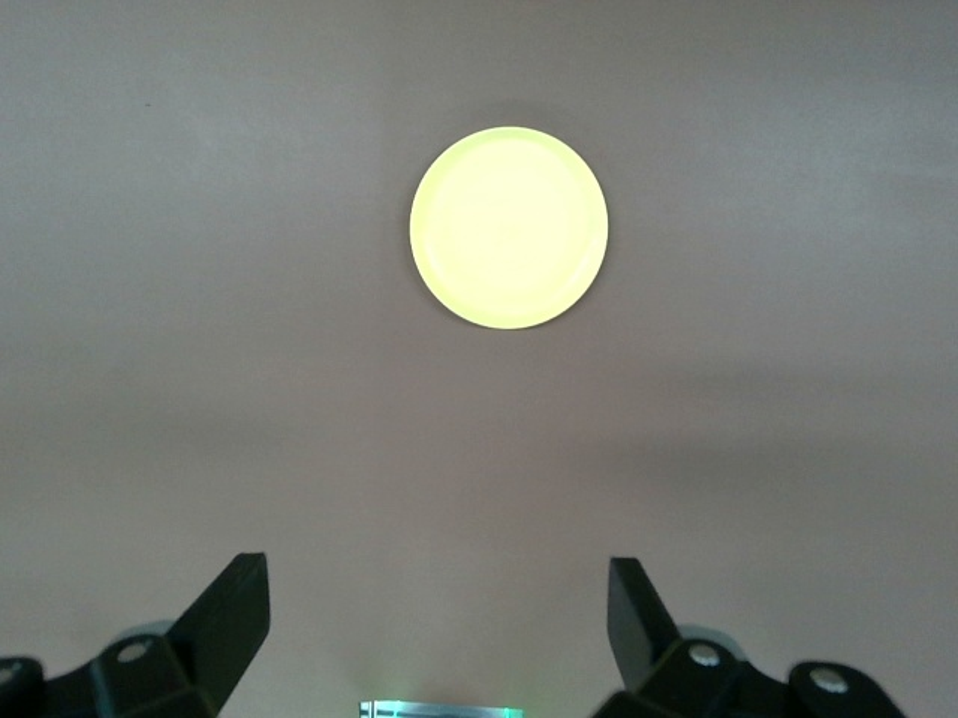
Width across the yellow plate, please. Roughly is fine.
Answer: About 7 inches
The yellow plate is how far from the camera? Roughly is fine.
Answer: About 22 inches
